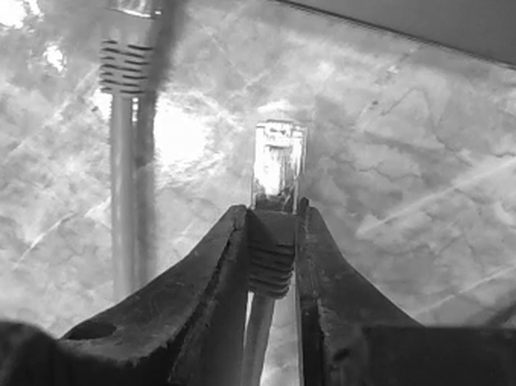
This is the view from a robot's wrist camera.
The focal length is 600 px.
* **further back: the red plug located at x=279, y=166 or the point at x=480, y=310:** The point at x=480, y=310.
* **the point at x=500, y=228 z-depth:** 0.17 m.
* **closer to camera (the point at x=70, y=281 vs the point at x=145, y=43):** The point at x=145, y=43.
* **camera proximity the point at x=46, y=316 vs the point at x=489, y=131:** The point at x=489, y=131.
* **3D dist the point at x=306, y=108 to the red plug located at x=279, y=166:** 0.03 m.
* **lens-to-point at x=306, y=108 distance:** 0.17 m.
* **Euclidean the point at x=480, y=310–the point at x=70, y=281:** 0.12 m.
